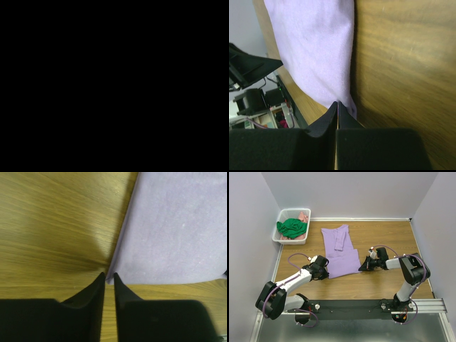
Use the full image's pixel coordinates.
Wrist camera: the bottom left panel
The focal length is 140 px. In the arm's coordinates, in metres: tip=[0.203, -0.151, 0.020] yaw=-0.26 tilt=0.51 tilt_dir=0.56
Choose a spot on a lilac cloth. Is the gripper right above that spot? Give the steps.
Lilac cloth: at (173, 232)
Spot straight below the gripper: (105, 268)
Error right in the image ~ 0.086 m
Error up in the image ~ 0.033 m
Image right, in the arm's axes = (cos(yaw), sin(yaw)) = (cos(-0.26), sin(-0.26)) = (0.966, -0.257)
Image up, in the arm's axes = (-sin(yaw), cos(yaw)) = (0.257, 0.966)
Move = error right * image right + error up * image up = 0.086 * (0.966, -0.257) + 0.033 * (0.257, 0.966) = (0.092, 0.010) m
Target = tip + move = (0.203, -0.151) + (0.092, 0.010) = (0.295, -0.141) m
Distance to move = sqrt(0.092**2 + 0.010**2) = 0.093 m
Lined up (within 0.02 m)? 0.093 >= 0.02, so no
